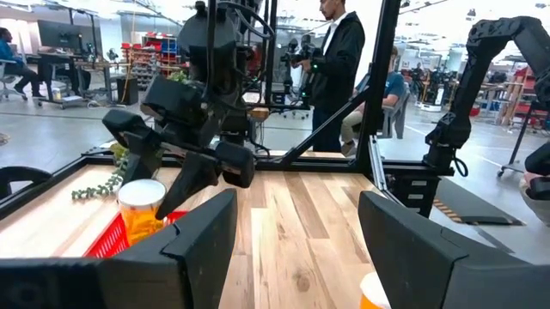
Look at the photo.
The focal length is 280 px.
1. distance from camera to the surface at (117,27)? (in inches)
170.6 inches.
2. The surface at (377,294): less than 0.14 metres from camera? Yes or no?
No.
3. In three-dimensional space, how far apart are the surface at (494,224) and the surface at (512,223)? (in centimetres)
20.0 centimetres.
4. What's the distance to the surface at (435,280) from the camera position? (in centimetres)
6.7 centimetres.
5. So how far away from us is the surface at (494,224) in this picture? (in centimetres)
248.4 centimetres.
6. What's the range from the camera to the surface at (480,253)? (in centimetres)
6.1 centimetres.
